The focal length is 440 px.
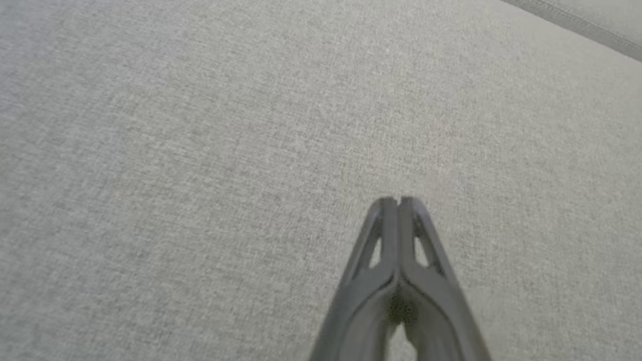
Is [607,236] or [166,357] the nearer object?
[166,357]

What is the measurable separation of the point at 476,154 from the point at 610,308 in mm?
98

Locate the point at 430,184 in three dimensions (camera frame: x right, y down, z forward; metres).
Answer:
(0.052, 0.002, 0.203)

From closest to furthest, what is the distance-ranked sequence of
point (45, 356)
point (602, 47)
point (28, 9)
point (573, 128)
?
point (45, 356) < point (28, 9) < point (573, 128) < point (602, 47)

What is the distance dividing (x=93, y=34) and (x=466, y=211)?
191mm

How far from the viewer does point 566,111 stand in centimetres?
27.3

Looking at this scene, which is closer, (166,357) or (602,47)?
(166,357)

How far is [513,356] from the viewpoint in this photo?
0.164m

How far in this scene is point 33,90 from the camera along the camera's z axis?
190 mm

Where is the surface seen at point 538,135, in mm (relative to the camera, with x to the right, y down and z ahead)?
(131, -27, 247)

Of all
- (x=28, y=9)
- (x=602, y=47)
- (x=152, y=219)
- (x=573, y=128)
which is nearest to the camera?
(x=152, y=219)

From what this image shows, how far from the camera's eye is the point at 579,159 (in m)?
0.242

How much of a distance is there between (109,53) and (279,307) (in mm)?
139

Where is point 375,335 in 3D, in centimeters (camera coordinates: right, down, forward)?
(0.9, 2.5, 7.0)

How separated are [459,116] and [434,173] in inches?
2.02

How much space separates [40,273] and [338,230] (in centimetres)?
9.9

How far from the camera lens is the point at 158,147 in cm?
18.5

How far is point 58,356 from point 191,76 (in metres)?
0.124

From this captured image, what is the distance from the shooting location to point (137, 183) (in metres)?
0.174

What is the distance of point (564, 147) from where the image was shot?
0.245m

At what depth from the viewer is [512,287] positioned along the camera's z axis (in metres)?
0.180

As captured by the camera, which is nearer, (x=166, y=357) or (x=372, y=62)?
(x=166, y=357)

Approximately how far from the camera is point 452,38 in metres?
0.298
